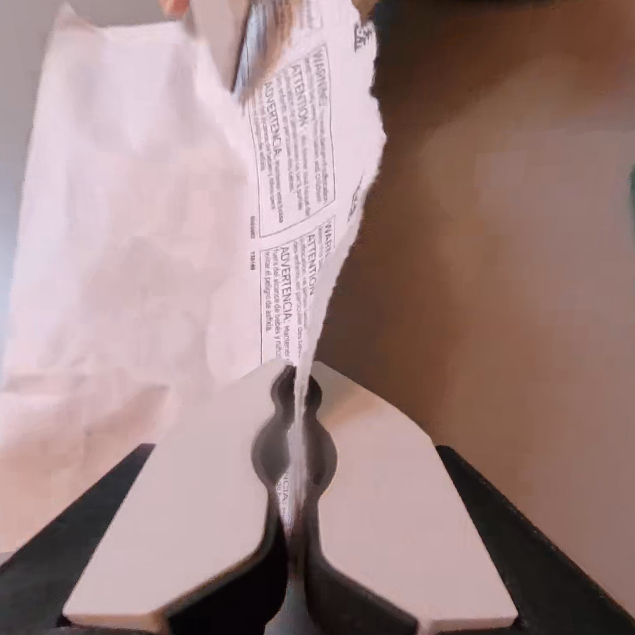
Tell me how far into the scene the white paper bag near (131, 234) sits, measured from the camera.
7.1 in
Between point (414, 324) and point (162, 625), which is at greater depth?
Point (414, 324)
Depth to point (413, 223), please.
7.7 in
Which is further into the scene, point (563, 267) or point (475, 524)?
Point (563, 267)
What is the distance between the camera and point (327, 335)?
6.8 in
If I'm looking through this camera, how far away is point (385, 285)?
7.2 in
